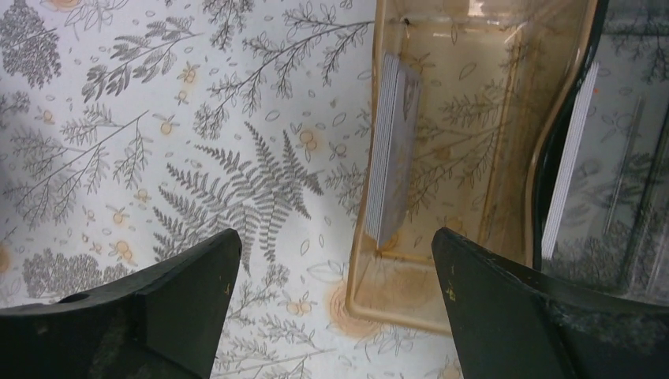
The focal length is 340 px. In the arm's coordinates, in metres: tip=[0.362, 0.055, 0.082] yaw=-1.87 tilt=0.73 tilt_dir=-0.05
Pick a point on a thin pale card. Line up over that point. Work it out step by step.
Thin pale card: pixel (400, 79)
Spot straight below the gripper: (363, 201)
Gap right in the picture ≈ 0.025 m
Gap up in the picture ≈ 0.068 m
Picture right, in the arm's axes = (cos(yaw), sin(yaw)) = (cos(-1.87), sin(-1.87)) = (-0.295, -0.956)
Picture up, in the arm's axes = (-sin(yaw), cos(yaw)) = (0.956, -0.295)
Move = gap right × picture right + gap up × picture up = 0.025 × (-0.295, -0.956) + 0.068 × (0.956, -0.295) = (0.058, -0.044) m
New position = tip + move = (0.362, 0.055) + (0.058, -0.044) = (0.420, 0.011) m
Length of the move = √(0.058² + (-0.044)²) = 0.073 m
Lined up before the move (within 0.02 m)? 0.073 ≥ 0.02, so no
